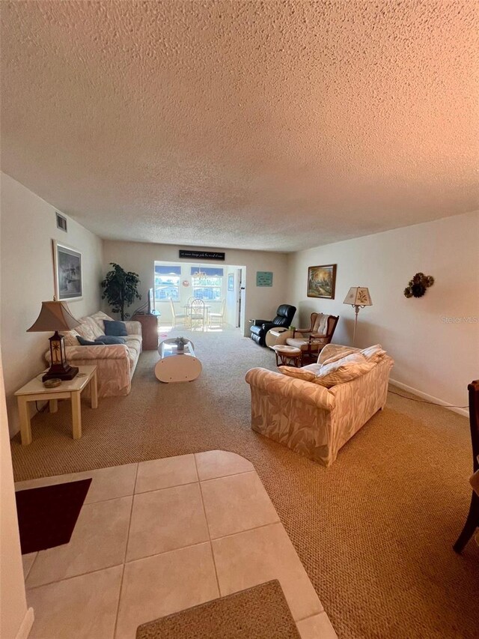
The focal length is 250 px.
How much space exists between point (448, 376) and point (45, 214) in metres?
5.31

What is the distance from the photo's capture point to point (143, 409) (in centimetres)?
283

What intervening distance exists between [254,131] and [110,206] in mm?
2356

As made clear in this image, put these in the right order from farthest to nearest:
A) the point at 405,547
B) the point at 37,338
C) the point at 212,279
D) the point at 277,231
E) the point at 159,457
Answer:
1. the point at 212,279
2. the point at 277,231
3. the point at 37,338
4. the point at 159,457
5. the point at 405,547

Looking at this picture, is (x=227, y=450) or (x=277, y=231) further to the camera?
(x=277, y=231)

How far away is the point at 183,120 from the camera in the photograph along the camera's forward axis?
4.67 ft

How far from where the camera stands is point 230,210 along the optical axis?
3.14 metres

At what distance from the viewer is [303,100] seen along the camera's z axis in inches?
49.0

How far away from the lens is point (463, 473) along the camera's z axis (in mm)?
2008

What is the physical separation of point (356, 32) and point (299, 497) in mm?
2444

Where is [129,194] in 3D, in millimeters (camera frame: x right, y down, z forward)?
(-1186, -1352, 2658)

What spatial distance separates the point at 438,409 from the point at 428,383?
372mm

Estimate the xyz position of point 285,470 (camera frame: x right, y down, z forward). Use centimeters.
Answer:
(37, 120, 196)

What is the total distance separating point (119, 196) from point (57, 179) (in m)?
0.57

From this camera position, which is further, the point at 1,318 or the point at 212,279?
the point at 212,279

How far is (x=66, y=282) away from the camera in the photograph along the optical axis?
137 inches

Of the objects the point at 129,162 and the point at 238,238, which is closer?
the point at 129,162

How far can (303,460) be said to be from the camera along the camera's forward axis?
208 centimetres

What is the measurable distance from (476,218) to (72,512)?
182 inches

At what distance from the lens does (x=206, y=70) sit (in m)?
1.09

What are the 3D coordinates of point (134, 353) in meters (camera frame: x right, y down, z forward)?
(-1.55, 0.51, 3.62)

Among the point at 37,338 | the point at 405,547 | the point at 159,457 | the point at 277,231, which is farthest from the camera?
the point at 277,231

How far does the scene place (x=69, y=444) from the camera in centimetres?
219
